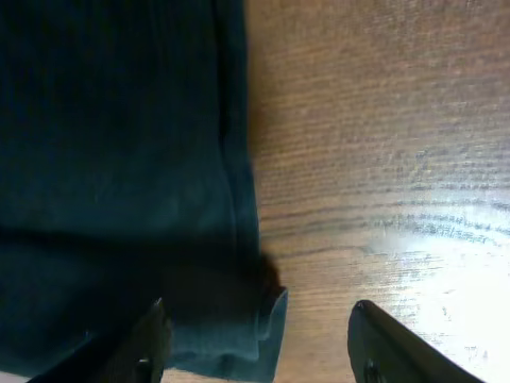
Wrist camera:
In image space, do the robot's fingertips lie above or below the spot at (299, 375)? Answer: Above
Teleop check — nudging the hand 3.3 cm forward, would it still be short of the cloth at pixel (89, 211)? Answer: Yes
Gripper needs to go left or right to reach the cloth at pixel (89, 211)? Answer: Left
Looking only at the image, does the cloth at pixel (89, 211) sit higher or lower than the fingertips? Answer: Higher
